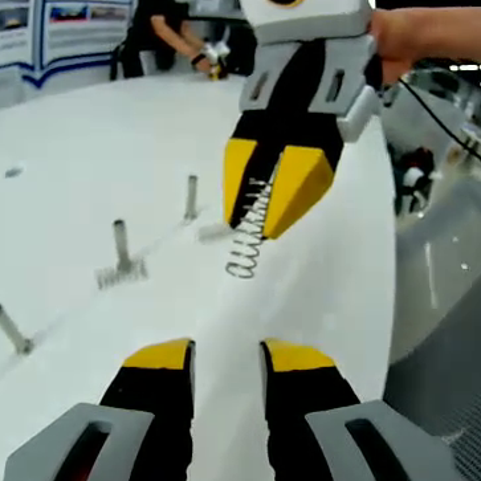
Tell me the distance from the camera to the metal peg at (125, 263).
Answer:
264 mm.
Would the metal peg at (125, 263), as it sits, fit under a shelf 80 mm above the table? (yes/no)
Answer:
Yes.
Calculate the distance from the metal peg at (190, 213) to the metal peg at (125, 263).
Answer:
116 mm.
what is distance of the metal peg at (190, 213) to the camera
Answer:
354 mm.
